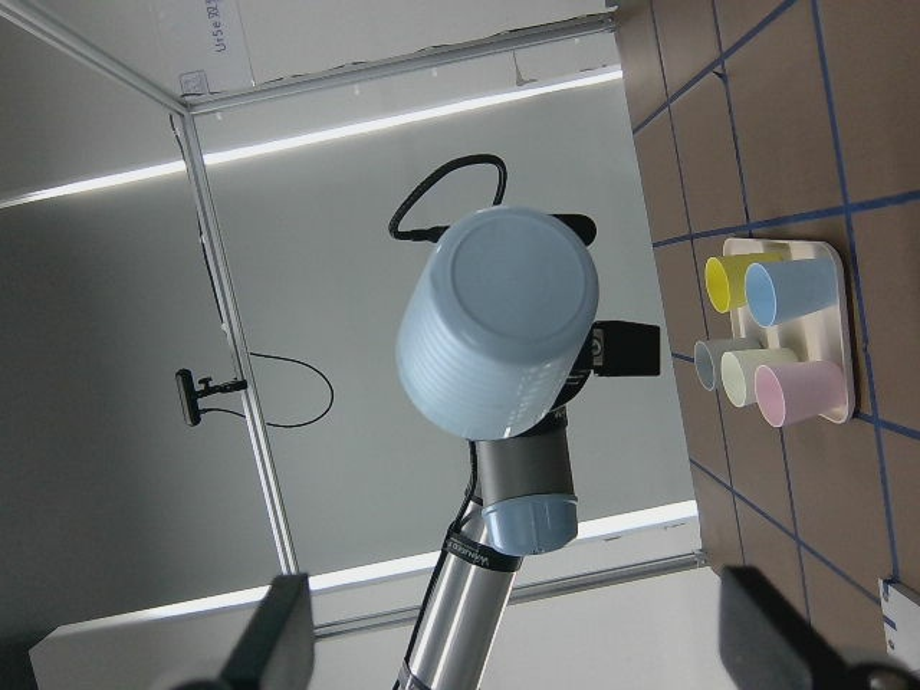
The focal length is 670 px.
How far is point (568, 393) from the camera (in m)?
0.42
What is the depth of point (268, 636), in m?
0.12
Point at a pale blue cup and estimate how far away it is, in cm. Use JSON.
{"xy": [787, 291], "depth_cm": 74.4}
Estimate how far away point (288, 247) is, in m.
1.91
